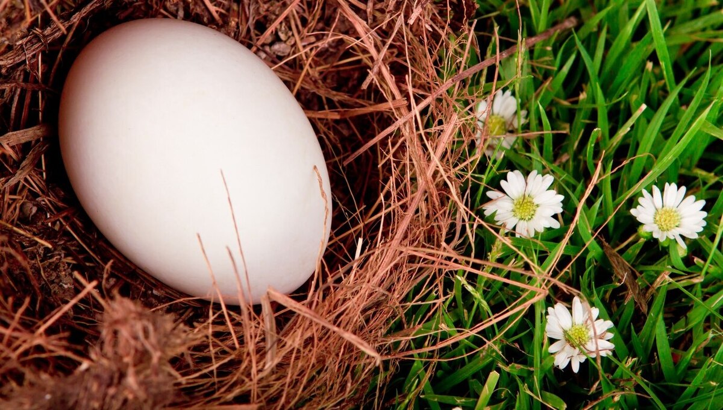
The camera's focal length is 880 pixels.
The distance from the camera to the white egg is 163 mm.
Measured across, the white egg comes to 44 mm.
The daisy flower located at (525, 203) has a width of 17 mm.
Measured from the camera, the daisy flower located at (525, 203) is 184 mm away.
